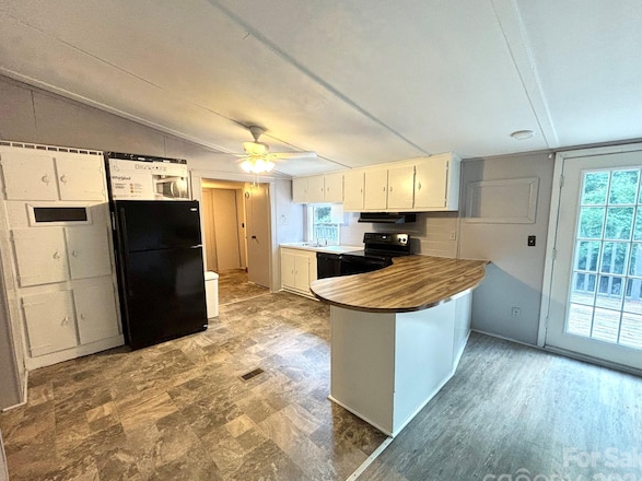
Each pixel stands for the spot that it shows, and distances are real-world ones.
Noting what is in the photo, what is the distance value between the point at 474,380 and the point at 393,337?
1.31 meters

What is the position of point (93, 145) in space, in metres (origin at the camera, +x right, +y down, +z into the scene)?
(-2.55, -1.05, 3.20)

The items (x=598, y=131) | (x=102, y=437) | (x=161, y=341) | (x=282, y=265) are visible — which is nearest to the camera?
(x=102, y=437)

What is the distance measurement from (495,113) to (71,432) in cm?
382

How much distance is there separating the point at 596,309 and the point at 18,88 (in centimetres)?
609

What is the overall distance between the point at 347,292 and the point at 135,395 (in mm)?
2023

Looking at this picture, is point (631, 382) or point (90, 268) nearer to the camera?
point (631, 382)

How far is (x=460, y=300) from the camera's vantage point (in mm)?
2660

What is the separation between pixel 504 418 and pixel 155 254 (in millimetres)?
3577

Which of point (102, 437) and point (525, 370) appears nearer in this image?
point (102, 437)

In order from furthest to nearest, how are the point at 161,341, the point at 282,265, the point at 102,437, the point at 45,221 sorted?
the point at 282,265 > the point at 161,341 > the point at 45,221 > the point at 102,437

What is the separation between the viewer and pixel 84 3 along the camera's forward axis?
5.23ft

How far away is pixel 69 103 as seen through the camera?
305 centimetres

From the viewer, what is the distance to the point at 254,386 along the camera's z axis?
2.39 meters

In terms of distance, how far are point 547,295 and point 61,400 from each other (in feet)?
15.3

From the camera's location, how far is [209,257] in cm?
692

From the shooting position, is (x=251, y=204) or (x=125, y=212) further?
(x=251, y=204)

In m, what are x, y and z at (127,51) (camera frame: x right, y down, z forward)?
(-1.34, -1.30, 1.99)

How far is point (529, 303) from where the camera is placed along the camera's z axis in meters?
3.04

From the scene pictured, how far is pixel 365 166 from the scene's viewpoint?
13.2 ft

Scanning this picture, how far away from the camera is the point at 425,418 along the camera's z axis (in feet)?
6.49

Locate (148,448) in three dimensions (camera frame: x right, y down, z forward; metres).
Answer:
(-1.11, 1.34, 1.76)

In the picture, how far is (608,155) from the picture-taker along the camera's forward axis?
2569 millimetres
